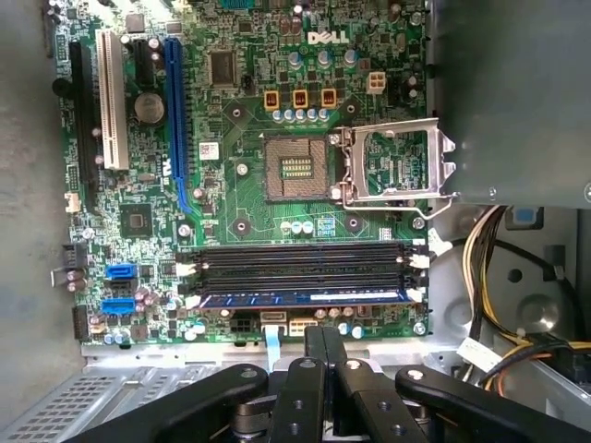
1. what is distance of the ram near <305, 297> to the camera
Estimated at 23.3 cm.
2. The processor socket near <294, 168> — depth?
I'd estimate 24.2 cm.
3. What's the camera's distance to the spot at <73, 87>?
The camera is 23.7 cm from the spot at <73, 87>.
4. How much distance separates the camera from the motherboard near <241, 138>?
About 24.2 cm.
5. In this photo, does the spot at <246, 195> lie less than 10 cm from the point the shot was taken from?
nope
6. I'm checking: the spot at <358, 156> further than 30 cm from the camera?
nope
